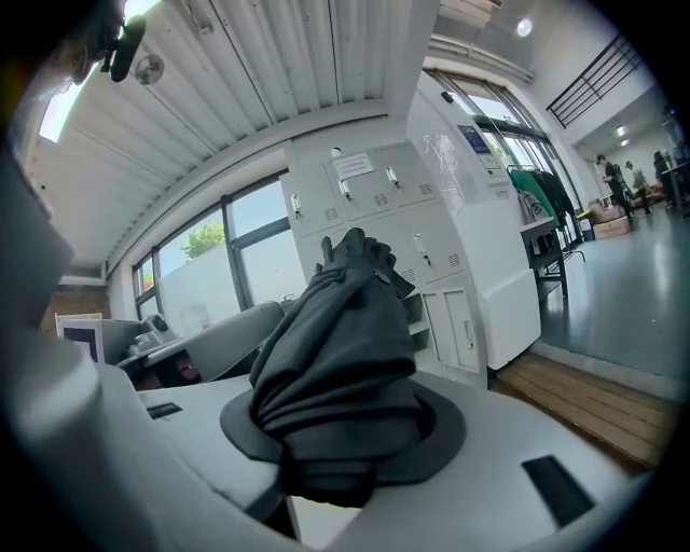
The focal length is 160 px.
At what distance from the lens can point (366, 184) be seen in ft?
2.81

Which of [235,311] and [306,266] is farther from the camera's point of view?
[235,311]

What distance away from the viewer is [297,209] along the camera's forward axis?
864mm

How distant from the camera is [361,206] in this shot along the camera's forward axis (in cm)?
84.9

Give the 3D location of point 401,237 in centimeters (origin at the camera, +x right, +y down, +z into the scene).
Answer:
(30.1, -19.6, 82.8)

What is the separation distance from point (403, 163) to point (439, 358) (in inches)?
45.80

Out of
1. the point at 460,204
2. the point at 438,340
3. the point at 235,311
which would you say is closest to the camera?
the point at 438,340

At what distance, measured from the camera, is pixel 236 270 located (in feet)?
5.07

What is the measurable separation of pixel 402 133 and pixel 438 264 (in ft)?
4.98

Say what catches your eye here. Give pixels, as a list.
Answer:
- bunched black fabric (335, 357)

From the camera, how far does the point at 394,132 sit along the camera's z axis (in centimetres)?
133.5

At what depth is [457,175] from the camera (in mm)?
1243

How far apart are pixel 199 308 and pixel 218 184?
1502 mm

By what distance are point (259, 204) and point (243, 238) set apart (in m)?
0.44

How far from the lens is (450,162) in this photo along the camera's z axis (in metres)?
1.26

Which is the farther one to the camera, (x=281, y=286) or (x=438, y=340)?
(x=281, y=286)

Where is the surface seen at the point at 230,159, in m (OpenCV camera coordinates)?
(-1.203, -1.213, 1.282)

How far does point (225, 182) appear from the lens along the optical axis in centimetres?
145.6
